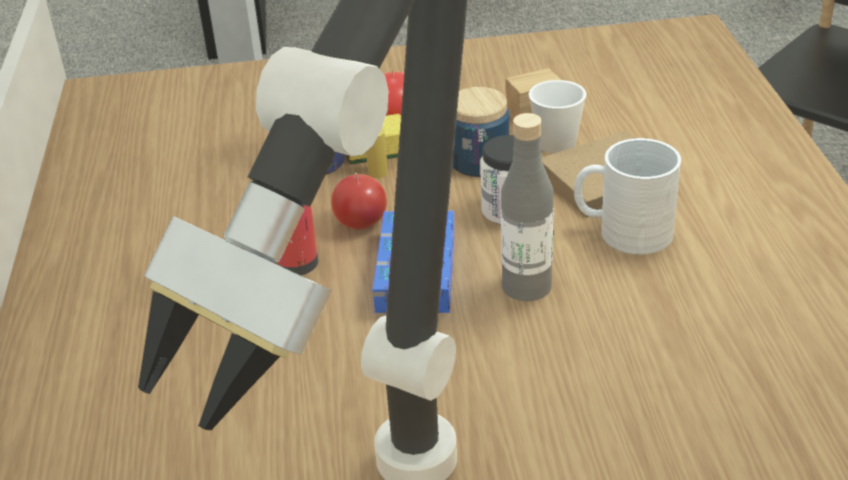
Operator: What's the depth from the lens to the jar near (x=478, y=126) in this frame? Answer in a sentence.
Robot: Looking through the camera, the jar near (x=478, y=126) is about 1.54 m away.
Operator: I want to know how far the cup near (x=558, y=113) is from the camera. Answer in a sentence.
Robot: The distance between the camera and the cup near (x=558, y=113) comes out to 1.58 m.
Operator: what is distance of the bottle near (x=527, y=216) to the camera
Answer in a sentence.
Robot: From the lens, the bottle near (x=527, y=216) is about 1.30 m away.
